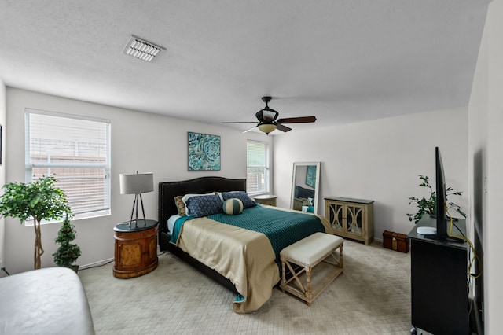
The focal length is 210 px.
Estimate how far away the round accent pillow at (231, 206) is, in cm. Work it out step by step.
Edge pixels: (222, 206), (243, 206)
Real span ≈ 35.6 cm
Span in the image = 243 - 222 = 21 px
Depth = focal length × real span / span in the image = 210 × 35.6 / 21 = 356.0 cm
